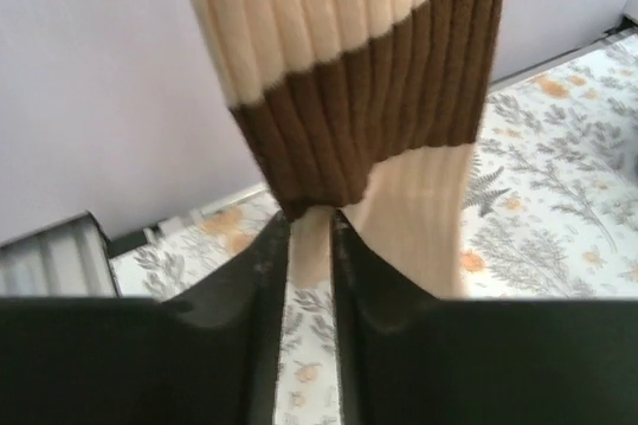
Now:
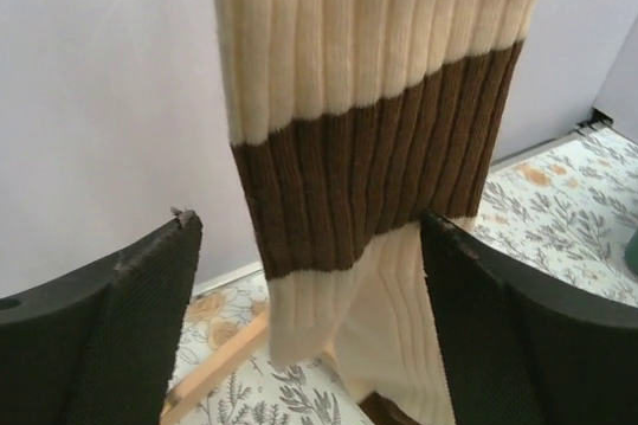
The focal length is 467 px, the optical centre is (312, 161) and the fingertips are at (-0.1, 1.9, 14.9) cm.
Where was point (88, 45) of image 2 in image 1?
out of view
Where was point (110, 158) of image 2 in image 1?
[125, 85]
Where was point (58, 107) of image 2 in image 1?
[67, 34]
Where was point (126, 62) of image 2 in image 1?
out of view
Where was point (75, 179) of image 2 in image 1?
[93, 107]
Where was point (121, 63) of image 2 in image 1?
out of view
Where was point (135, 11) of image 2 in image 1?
out of view
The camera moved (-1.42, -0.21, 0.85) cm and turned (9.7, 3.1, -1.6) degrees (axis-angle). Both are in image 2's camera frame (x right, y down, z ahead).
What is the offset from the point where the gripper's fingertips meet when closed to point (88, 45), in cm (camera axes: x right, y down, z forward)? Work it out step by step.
In image 1: out of view, so can't triangulate
Estimated depth ≈ 28.6 cm
Right of the camera ≈ -13.9 cm
Down from the camera ≈ -7.2 cm
From the fingertips = (right, down, depth) - fingertips = (-13.9, -7.2, 28.6) - (-0.1, 1.9, 14.9) = (-13.8, -9.1, 13.7) cm
If I closed now, would that point be between the fingertips? no
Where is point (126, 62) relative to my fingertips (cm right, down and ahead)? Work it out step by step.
In image 1: out of view, so can't triangulate
Estimated depth ≈ 30.4 cm
Right of the camera ≈ -12.3 cm
Down from the camera ≈ -6.5 cm
From the fingertips = (right, down, depth) - fingertips = (-12.3, -6.5, 30.4) - (-0.1, 1.9, 14.9) = (-12.2, -8.4, 15.5) cm
If I closed now, would that point be between the fingertips? no
